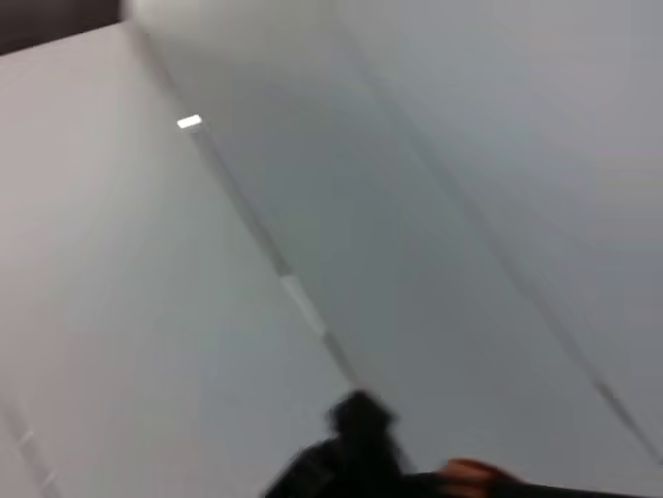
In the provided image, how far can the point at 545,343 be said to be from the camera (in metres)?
0.575

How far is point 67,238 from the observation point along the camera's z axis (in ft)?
2.857

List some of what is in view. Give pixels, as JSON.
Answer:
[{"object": "bag", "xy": [357, 447]}]

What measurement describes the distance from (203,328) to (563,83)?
0.585 meters

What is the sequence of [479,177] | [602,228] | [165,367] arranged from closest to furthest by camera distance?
[602,228] < [479,177] < [165,367]

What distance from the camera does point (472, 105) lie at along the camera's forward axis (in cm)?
53.5

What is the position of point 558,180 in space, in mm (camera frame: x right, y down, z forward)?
(173, -56, 497)

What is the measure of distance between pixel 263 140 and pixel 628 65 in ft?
1.718

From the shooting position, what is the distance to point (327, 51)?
26.22 inches

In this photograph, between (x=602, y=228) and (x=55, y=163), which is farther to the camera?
(x=55, y=163)

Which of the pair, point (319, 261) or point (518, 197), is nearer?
point (518, 197)

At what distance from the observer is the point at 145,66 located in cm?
100.4

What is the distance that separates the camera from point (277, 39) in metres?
0.737

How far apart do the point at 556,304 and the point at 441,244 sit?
13.5 cm

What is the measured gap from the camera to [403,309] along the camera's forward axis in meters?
0.736

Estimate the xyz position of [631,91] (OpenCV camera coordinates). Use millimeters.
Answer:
(194, -105, 419)

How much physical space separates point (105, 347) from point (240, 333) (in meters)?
0.177

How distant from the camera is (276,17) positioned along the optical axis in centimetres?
72.0
